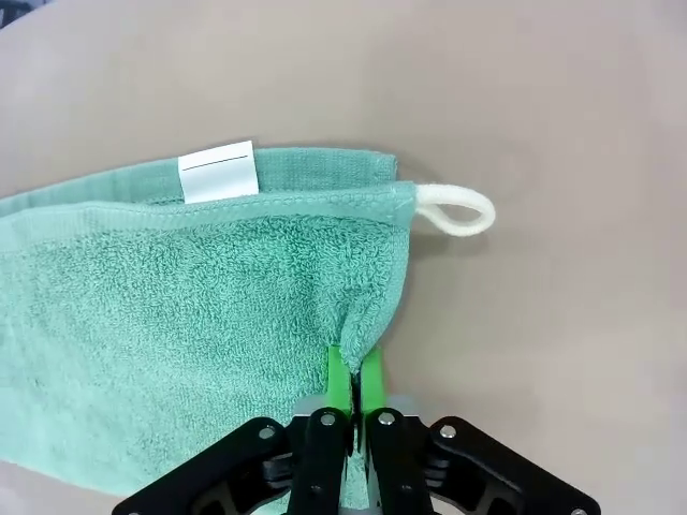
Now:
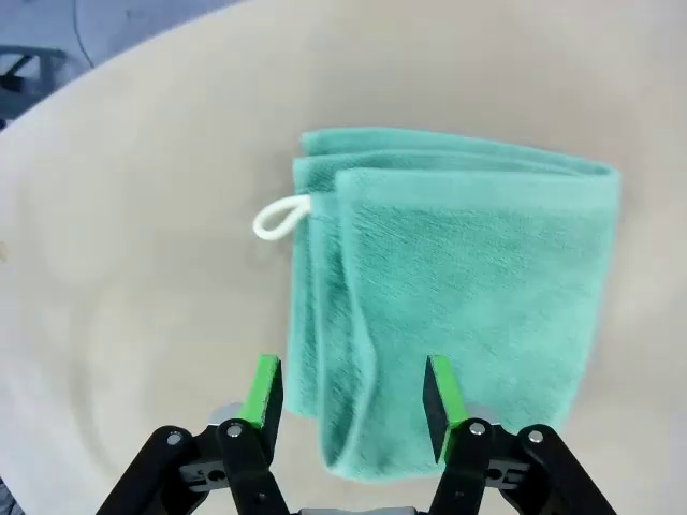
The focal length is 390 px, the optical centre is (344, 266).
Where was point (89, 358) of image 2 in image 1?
out of view
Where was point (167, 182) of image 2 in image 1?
out of view
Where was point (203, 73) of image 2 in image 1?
out of view
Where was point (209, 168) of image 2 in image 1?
out of view
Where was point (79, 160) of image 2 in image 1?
out of view
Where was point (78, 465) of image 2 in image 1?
out of view
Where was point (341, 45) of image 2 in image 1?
out of view
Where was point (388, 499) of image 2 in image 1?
out of view
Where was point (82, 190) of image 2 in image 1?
out of view
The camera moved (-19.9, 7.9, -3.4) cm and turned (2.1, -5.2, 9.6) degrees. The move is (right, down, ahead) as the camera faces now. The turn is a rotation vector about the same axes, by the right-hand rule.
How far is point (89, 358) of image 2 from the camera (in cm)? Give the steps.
In image 1: out of view, so can't triangulate
Depth by eye ≈ 26.0 cm
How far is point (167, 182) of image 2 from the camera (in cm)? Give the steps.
In image 1: out of view, so can't triangulate
Depth by eye ≈ 22.0 cm
